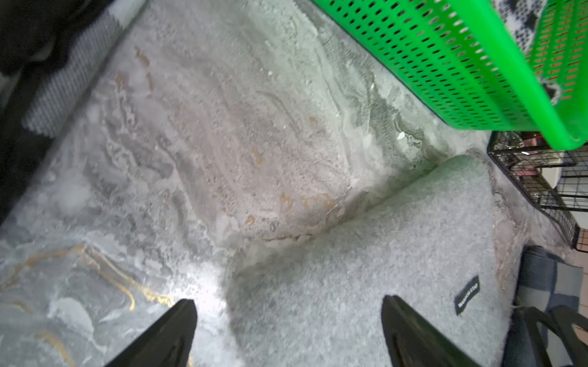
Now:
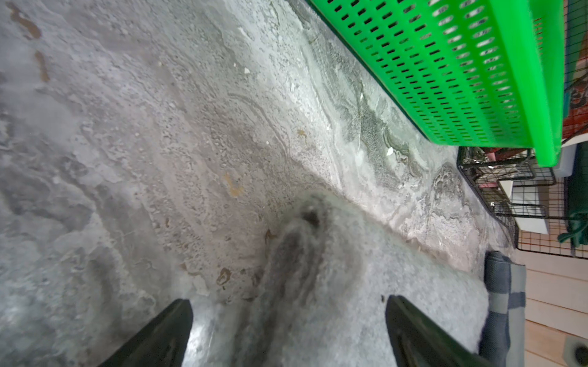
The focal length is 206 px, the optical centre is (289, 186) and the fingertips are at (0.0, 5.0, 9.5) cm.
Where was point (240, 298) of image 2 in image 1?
[260, 237]
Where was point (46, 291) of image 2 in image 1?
[151, 210]
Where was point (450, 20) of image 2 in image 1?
[436, 19]
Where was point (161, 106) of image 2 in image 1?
[212, 102]
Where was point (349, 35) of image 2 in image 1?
[358, 35]
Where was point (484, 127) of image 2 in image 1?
[496, 111]
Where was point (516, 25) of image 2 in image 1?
[484, 23]
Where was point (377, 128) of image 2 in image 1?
[388, 114]
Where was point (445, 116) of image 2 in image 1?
[456, 101]
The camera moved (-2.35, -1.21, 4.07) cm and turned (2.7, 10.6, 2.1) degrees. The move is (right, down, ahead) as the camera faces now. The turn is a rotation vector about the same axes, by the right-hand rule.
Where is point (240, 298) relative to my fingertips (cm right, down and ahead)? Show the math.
Match in image 1: (260, 237)
Lens distortion: small
With the camera's turn undone = (260, 237) rotated by (-2.7, -10.6, -2.1) degrees = (221, 252)
Parallax in y = 252 - 298 = -46 px
Pixels from centre = 252 - 186 = 66 px
Depth = (focal length * move down - pixels from centre * move ahead) / parallax = (206 * (-1.21) - 66 * 4.07) / (-46) = (-249.26 - 268.62) / (-46) = -517.88 / (-46) = 11.3 cm
Right of the camera ≈ -2.7 cm
Down from the camera ≈ 5.7 cm
Offset = (right, down, depth) - fingertips = (-2.7, 5.7, 11.3) - (0.0, 5.0, 9.5) = (-2.7, 0.7, 1.8) cm
If I closed now, would that point be between the fingertips? maybe
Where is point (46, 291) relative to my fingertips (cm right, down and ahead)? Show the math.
Match in image 1: (151, 210)
Lens distortion: small
With the camera's turn undone = (151, 210) rotated by (-2.7, -10.6, -2.1) degrees = (87, 231)
Parallax in y = 231 - 291 = -60 px
Pixels from centre = 231 - 186 = 45 px
Depth = (focal length * move down - pixels from centre * move ahead) / parallax = (206 * (-1.21) - 45 * 4.07) / (-60) = (-249.26 - 183.15) / (-60) = -432.41 / (-60) = 7.2 cm
Right of the camera ≈ -8.6 cm
Down from the camera ≈ 3.4 cm
Offset = (right, down, depth) - fingertips = (-8.6, 3.4, 7.2) - (0.0, 5.0, 9.5) = (-8.6, -1.6, -2.3) cm
If I closed now, would that point be between the fingertips? no
